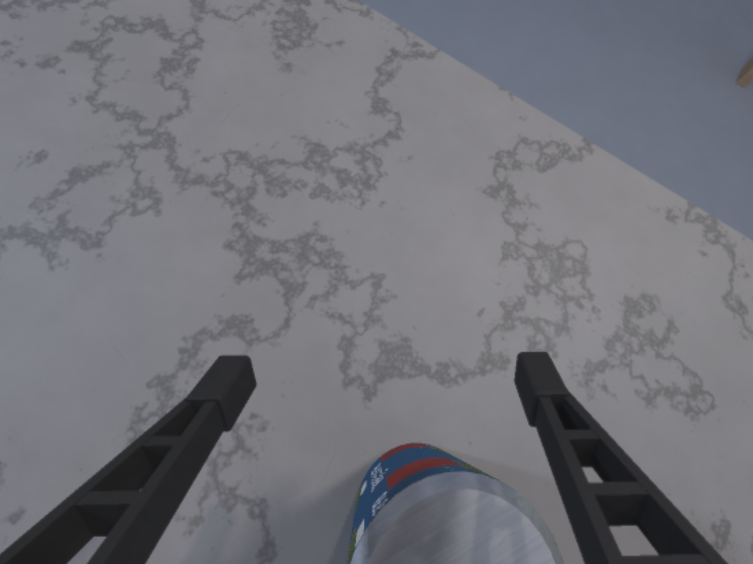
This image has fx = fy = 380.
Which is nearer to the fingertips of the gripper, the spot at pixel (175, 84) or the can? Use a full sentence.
The fingertips lie closer to one of the spot at pixel (175, 84) and the can: the can.
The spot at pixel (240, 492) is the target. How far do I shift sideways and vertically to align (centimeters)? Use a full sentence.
The lateral and vertical move bringing the gripper in line with the spot at pixel (240, 492) is 9.0 cm left and 12.5 cm down.
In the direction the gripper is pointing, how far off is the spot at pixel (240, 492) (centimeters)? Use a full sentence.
The approach-axis offset between the TCP and the spot at pixel (240, 492) is 5.4 cm.
